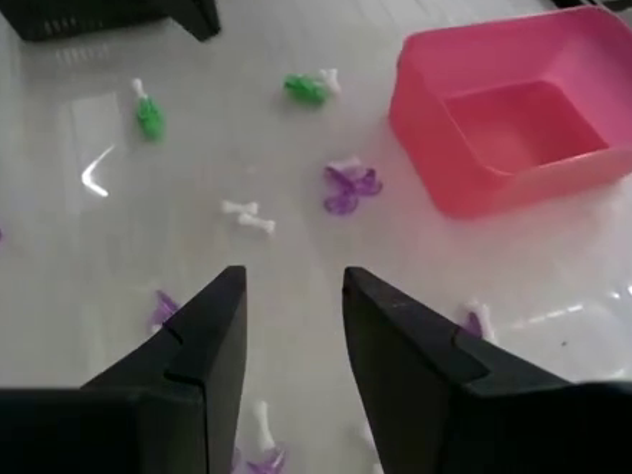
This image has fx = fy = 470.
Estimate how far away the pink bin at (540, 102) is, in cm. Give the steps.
Actual span: about 13.6 cm
Edge pixels: (528, 18), (571, 192)
Span in the image = sqrt((571 - 528)^2 + (192 - 18)^2) = 179 px
Depth = focal length * actual span / span in the image = 470 * 13.6 / 179 = 35.7 cm
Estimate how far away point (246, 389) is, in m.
0.260
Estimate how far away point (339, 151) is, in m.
0.352
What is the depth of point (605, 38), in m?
0.358
